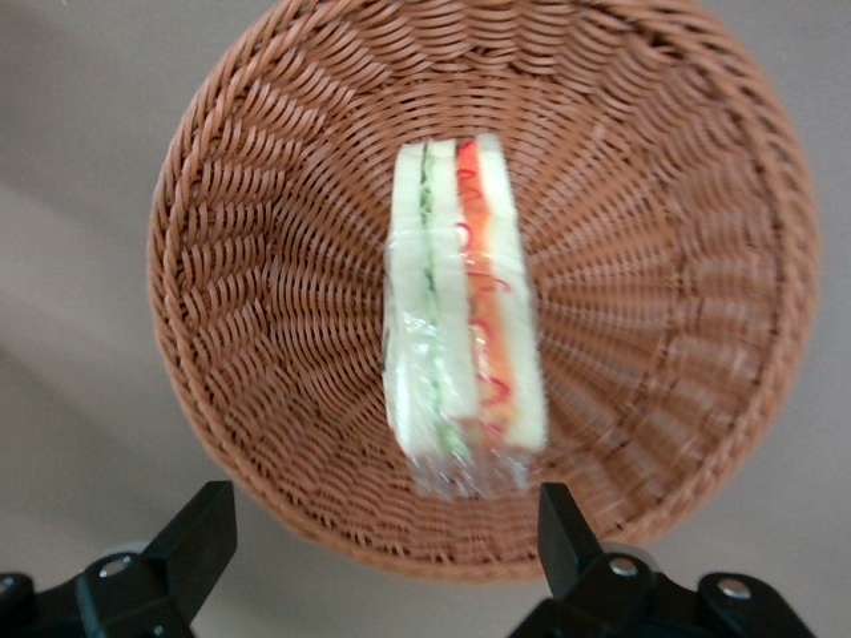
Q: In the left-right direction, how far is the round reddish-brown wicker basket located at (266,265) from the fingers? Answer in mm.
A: Probably 75 mm left.
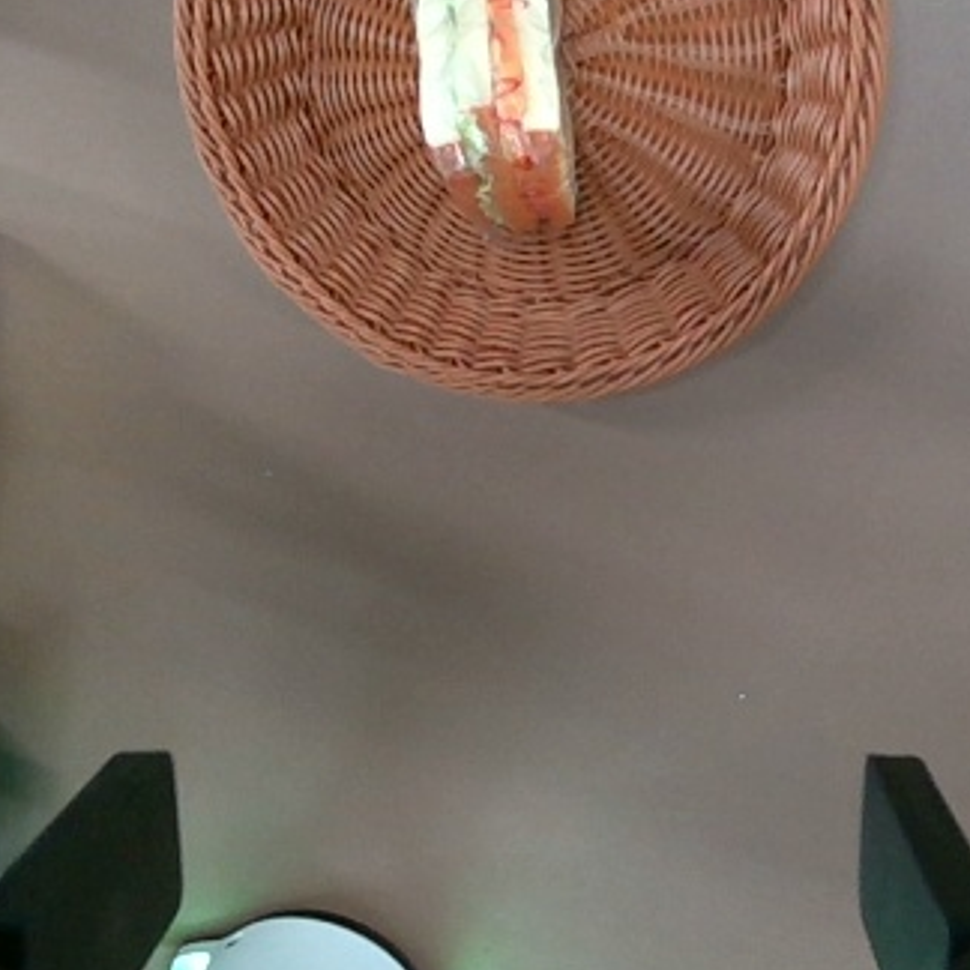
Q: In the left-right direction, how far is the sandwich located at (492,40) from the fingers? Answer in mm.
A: Probably 31 mm left.
